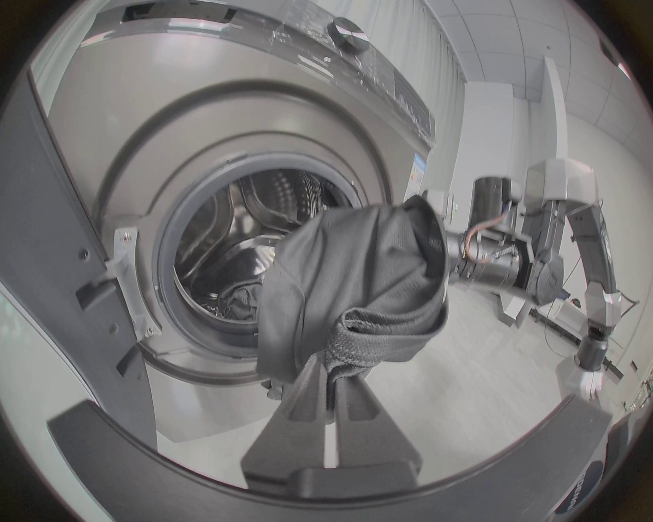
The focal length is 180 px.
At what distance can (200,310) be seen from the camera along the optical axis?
0.243 meters

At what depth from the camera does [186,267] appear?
39.0cm

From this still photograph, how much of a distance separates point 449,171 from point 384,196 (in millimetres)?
2324

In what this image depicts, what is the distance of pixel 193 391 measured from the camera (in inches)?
7.88

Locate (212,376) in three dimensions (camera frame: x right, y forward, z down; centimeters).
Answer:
(-18.5, 22.4, 18.8)

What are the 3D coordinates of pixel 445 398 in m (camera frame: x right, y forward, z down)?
(0.439, 0.471, 0.508)

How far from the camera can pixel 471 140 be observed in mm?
1640

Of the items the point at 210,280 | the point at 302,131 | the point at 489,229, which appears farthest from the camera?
the point at 210,280

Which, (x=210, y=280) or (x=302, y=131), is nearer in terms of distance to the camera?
(x=302, y=131)

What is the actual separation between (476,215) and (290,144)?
0.211 metres

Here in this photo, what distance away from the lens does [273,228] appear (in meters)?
0.496

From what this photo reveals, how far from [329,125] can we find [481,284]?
24.9cm

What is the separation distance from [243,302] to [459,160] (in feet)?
9.284

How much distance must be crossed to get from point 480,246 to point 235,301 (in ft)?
1.456

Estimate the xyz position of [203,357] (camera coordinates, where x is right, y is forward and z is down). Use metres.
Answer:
(-0.180, 0.207, 0.142)

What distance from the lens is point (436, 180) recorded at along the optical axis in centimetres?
165.5

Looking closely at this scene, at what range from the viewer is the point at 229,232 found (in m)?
0.423

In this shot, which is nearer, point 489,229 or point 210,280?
point 489,229

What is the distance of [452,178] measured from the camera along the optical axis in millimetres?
1952

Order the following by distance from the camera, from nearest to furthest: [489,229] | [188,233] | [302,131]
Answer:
[489,229] → [302,131] → [188,233]

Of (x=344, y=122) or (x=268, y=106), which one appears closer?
(x=268, y=106)

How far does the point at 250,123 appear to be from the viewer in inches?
5.46

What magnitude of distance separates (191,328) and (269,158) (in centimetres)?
21.8
